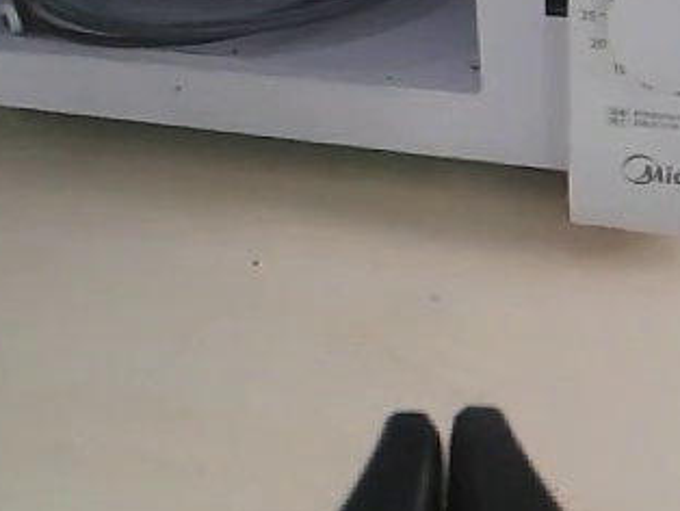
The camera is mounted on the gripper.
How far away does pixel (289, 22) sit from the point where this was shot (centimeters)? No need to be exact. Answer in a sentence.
In this image, the depth of pixel (289, 22) is roughly 46 cm.

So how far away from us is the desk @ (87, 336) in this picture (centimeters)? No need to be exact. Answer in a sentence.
In this image, the depth of the desk @ (87, 336) is roughly 41 cm.

